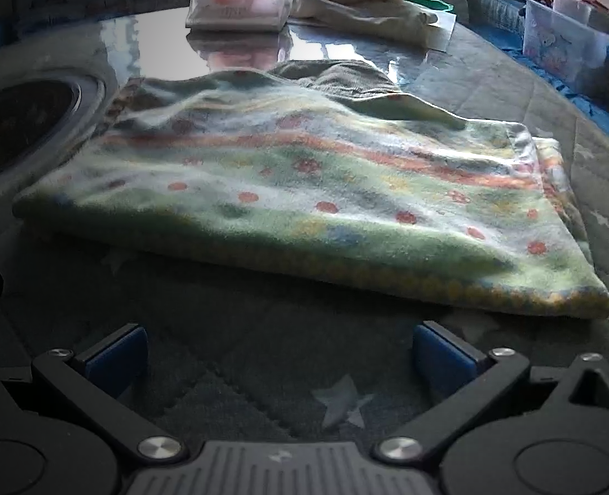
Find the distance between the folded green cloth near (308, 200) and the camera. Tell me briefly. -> About 18.7 cm from the camera.
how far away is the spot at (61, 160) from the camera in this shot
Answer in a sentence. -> I'd say 24.7 cm.
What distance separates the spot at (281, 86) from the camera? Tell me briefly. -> Roughly 26.6 cm from the viewpoint.
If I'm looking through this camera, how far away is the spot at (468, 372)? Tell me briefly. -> Maybe 9.8 cm.
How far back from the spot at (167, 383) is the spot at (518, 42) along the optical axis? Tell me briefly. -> Just about 128.2 cm.
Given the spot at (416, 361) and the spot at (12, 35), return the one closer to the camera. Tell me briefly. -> Closer: the spot at (416, 361)
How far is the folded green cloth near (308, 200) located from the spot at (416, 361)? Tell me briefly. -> Estimated: 8.6 cm.
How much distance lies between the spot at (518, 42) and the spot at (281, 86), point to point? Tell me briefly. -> Straight line: 167.9 cm.
